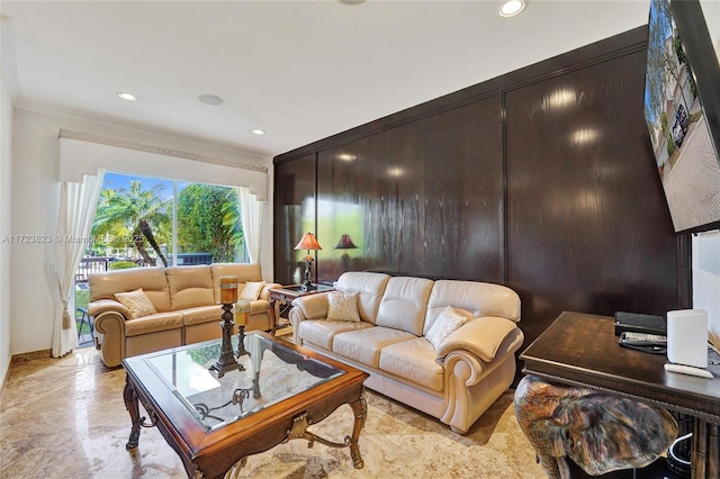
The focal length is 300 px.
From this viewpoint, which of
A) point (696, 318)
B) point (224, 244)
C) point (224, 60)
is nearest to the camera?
point (696, 318)

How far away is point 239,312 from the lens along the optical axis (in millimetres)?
1999

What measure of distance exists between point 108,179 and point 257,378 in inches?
148

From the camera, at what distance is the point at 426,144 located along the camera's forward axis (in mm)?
3207

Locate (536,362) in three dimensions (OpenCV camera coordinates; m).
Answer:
(0.69, 0.48, 1.18)

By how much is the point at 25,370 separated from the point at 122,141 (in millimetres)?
2671

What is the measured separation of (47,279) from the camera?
342 centimetres

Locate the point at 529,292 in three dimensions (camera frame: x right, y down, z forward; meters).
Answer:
(1.42, 0.45, 2.54)

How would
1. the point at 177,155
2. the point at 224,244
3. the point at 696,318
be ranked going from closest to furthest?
the point at 696,318
the point at 177,155
the point at 224,244

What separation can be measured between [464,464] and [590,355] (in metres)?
1.02

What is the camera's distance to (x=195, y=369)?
6.16 feet

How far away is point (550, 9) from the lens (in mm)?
1877

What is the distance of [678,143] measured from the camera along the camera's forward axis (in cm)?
119

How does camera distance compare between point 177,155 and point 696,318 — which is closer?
point 696,318

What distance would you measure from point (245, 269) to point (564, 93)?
170 inches

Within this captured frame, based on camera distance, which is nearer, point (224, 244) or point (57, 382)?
point (57, 382)

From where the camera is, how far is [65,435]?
201 cm

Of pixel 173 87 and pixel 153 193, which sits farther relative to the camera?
pixel 153 193

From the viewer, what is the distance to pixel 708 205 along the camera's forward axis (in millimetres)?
1083

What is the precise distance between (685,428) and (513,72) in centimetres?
259

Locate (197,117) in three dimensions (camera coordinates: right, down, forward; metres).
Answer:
(-1.93, -1.45, 3.59)

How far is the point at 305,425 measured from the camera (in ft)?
4.65

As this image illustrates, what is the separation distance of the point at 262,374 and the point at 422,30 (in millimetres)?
2471
